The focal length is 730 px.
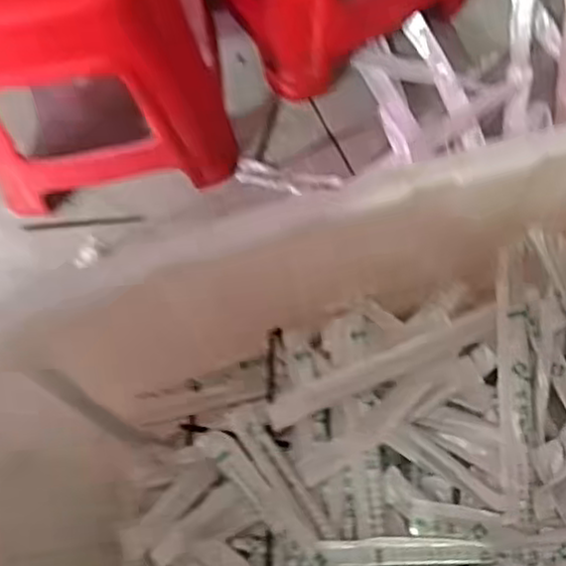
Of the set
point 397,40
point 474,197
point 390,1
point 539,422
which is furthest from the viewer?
point 397,40

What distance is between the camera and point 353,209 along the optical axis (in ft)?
1.670

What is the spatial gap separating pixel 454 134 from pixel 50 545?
0.681 m

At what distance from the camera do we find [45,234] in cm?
98.1

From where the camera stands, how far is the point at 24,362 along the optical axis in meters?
0.511

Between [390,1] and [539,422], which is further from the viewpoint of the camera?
[390,1]

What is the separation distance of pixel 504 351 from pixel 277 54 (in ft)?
1.660

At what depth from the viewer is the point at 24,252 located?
97.7 centimetres

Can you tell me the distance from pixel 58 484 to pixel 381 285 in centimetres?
30.5

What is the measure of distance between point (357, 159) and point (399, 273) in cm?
37.8

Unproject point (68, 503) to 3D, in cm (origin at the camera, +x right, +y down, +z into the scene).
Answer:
(-16.5, 17.3, 56.9)

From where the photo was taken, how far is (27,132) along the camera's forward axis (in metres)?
1.003

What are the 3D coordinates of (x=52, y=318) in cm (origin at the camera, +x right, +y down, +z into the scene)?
(-15.6, 2.7, 52.1)

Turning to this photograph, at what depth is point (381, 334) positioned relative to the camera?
2.129 feet

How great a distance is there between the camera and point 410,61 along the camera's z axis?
995 mm

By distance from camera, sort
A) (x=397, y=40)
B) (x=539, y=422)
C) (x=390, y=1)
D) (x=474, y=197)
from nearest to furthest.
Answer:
1. (x=474, y=197)
2. (x=539, y=422)
3. (x=390, y=1)
4. (x=397, y=40)

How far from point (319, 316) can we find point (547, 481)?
23.8 centimetres

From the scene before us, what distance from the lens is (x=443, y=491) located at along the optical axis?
592 mm

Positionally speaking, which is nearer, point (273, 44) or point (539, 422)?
point (539, 422)

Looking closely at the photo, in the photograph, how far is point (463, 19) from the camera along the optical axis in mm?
1026

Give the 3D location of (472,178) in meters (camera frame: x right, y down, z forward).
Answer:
(0.130, -0.070, 0.501)

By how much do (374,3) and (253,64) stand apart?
0.194m

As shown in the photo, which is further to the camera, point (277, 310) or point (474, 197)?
point (277, 310)
